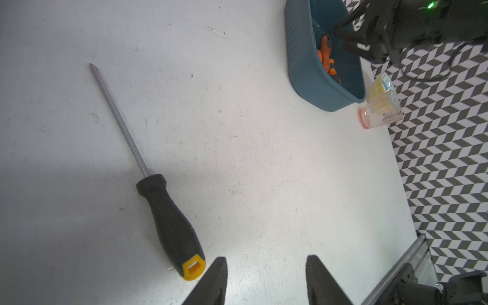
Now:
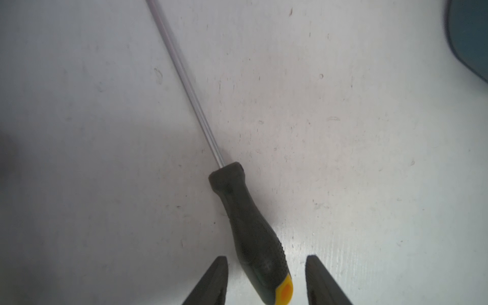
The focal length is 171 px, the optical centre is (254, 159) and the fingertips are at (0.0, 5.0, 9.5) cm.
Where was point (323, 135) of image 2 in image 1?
[228, 146]
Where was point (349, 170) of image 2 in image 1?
[250, 167]
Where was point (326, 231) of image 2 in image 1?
[243, 209]
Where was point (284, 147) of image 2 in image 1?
[201, 157]
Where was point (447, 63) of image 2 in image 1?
[296, 100]
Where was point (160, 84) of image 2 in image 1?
[97, 123]
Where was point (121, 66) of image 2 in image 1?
[64, 113]
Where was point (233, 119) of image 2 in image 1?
[160, 142]
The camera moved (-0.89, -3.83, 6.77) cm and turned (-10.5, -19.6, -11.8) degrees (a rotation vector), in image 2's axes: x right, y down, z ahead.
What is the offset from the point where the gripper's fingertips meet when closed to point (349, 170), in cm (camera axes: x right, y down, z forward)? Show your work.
Same point in image 1: (250, 167)
Lens distortion: small
Corrected for the turn = (250, 167) rotated by (10.5, 19.6, 11.8) degrees = (312, 140)
Parallax in x = 312 - 349 = -37 px
Pixels from centre = 312 - 254 = 58 px
Depth = (focal length · move right - pixels from centre · move ahead) / parallax = (171 · (-0.89) - 58 · 6.77) / (-37) = (-152.19 - 392.66) / (-37) = -544.85 / (-37) = 14.7 cm
Right of the camera = (x - centre x) · depth / focal length = (349 - 254) · 14.7 / 171 = 8.2 cm
Down from the camera = (y - centre y) · depth / focal length = (170 - 159) · 14.7 / 171 = 0.9 cm
Offset = (right, down, depth) - fingertips = (8.2, 0.9, 14.7) - (0.0, 5.0, 9.5) = (8.2, -4.1, 5.2) cm
Would the fingertips close on that exact spot? no
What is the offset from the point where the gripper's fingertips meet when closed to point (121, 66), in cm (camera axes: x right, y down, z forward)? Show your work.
Same point in image 1: (64, 113)
Lens distortion: small
Corrected for the turn = (64, 113) rotated by (10.5, 19.6, 11.8) degrees = (166, 67)
Parallax in x = 166 - 121 = 45 px
Pixels from centre = 166 - 254 = -88 px
Depth = (focal length · move right - pixels from centre · move ahead) / parallax = (171 · (-0.89) - (-88) · 6.77) / 45 = (-152.19 - (-595.76)) / 45 = 443.57 / 45 = 9.9 cm
Right of the camera ≈ -7.7 cm
Down from the camera ≈ -5.0 cm
Offset = (right, down, depth) - fingertips = (-7.7, -5.0, 9.9) - (0.0, 5.0, 9.5) = (-7.7, -10.0, 0.4) cm
Would the fingertips close on that exact spot? no
